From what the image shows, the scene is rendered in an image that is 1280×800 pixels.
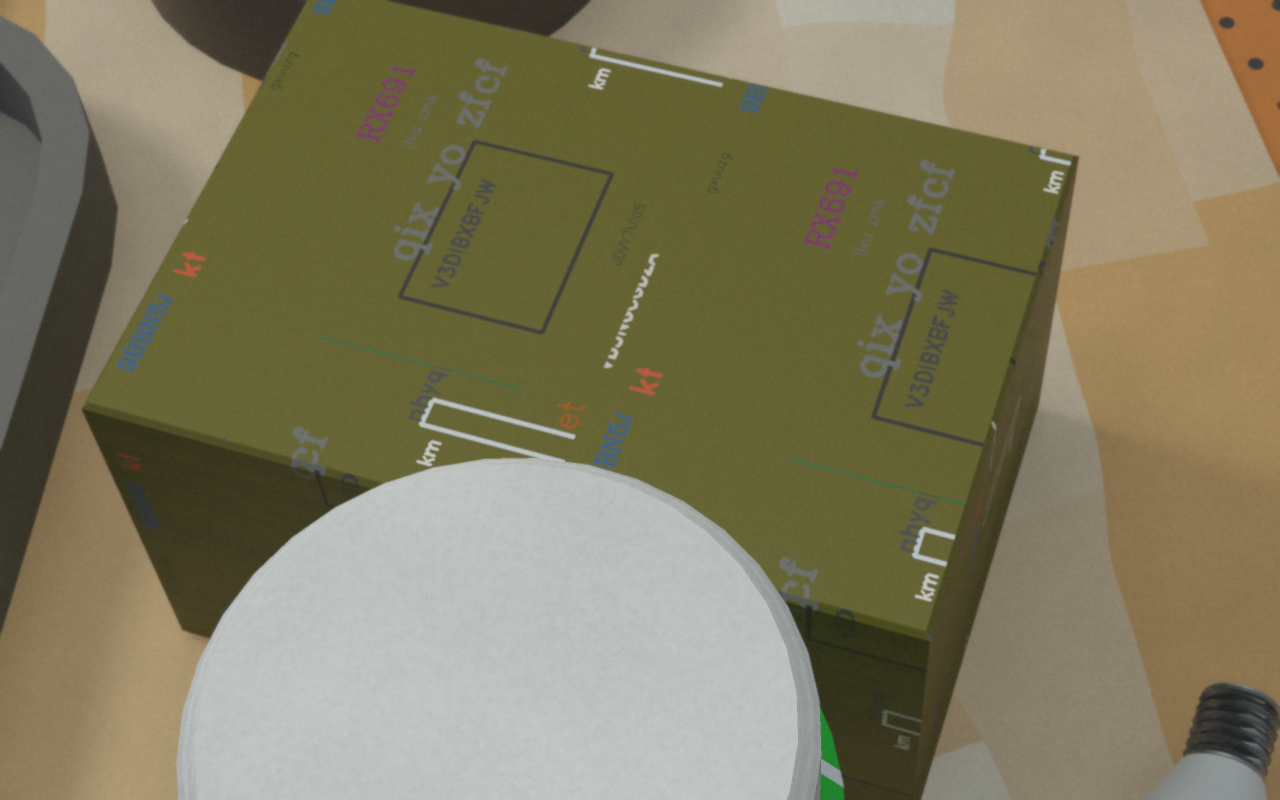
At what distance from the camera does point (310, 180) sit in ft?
1.08

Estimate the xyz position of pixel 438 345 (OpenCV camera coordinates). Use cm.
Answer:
(-2.7, -0.7, 31.3)

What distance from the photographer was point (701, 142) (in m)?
0.33

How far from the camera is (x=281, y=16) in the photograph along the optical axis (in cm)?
40.8

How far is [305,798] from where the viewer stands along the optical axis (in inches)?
7.92

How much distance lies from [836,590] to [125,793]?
122 millimetres

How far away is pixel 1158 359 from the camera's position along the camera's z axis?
38.3 cm

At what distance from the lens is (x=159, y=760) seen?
35.3 centimetres

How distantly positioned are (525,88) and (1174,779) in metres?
0.13

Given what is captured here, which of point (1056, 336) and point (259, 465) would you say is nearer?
point (259, 465)

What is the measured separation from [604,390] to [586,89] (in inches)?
2.03

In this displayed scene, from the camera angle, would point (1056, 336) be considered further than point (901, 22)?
No

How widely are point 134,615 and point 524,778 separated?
0.18 meters

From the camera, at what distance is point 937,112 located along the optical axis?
0.41 meters

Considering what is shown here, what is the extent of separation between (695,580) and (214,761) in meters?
0.04

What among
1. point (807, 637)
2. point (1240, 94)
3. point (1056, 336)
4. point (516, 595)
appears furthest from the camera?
point (1240, 94)

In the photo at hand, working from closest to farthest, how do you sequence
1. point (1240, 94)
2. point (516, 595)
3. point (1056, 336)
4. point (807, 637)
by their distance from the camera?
point (516, 595) → point (807, 637) → point (1056, 336) → point (1240, 94)

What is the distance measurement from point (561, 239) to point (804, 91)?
0.358ft

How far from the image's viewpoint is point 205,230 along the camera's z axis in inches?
12.83

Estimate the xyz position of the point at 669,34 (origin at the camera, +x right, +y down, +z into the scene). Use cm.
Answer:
(0.5, -6.6, 42.7)

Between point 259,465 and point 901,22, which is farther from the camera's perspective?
point 901,22

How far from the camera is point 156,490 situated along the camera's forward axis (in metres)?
0.33

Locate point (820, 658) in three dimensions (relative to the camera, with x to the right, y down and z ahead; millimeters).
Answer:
(23, 33, 300)
